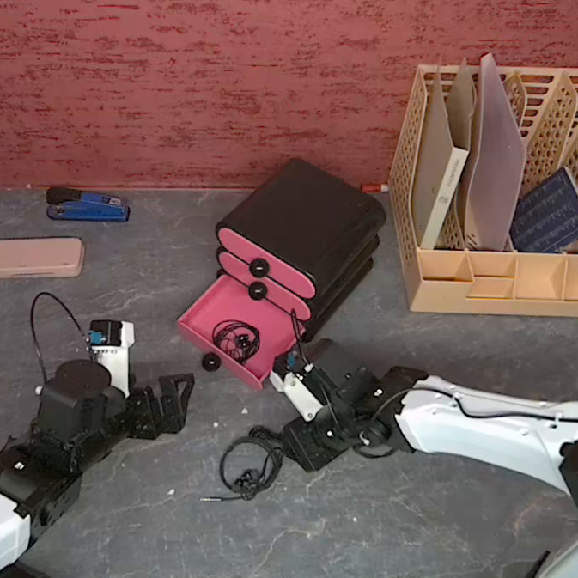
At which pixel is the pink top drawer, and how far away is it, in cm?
(285, 274), 90.1 cm
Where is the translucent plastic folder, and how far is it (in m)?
(497, 176), 1.033 m
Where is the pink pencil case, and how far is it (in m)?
(7, 258), 1.108 m
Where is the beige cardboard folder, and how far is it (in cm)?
(443, 168), 90.1 cm
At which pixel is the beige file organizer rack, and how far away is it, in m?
(502, 193), 1.041 m
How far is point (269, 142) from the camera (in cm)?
118.1
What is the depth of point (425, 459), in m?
0.90
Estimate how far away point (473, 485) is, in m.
0.88
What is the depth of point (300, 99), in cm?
110.1
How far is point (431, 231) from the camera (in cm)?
99.7
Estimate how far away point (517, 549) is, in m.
0.83
